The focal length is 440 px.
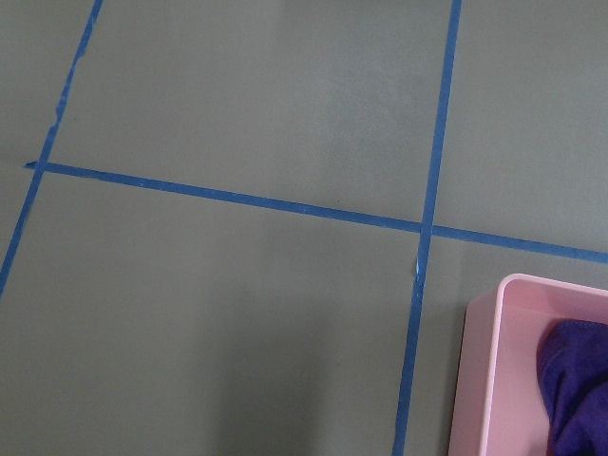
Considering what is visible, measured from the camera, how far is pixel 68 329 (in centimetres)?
42.0

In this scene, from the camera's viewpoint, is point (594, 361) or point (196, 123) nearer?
point (594, 361)

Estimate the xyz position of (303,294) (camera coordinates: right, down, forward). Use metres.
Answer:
(-0.002, 0.065, 0.416)

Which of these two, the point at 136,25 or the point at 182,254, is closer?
the point at 182,254

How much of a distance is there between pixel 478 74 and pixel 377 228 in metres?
0.197

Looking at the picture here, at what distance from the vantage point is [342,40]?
477 millimetres

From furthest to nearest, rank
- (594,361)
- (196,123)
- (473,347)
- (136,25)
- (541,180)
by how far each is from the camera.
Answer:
(136,25) > (196,123) > (541,180) > (594,361) > (473,347)

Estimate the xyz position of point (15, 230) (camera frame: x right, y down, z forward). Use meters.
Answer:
(-0.296, 0.004, 0.448)

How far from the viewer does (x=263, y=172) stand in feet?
1.466

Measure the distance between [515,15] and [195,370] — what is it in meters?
0.492

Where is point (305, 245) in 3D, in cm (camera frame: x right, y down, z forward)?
(0.0, 1.9, 42.7)

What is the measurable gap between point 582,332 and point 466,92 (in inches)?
9.99

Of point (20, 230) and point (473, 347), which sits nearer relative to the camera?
point (473, 347)

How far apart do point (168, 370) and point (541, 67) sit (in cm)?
48.0

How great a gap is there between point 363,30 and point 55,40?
349 millimetres

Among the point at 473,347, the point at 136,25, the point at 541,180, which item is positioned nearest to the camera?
the point at 473,347

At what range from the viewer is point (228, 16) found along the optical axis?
49.2 centimetres

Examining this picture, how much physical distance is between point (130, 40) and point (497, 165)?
0.418 metres

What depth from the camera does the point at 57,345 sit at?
1.370 ft

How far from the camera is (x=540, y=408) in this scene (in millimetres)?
380

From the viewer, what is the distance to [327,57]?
473 millimetres

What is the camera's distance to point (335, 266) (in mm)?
421

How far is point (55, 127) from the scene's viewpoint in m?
0.473
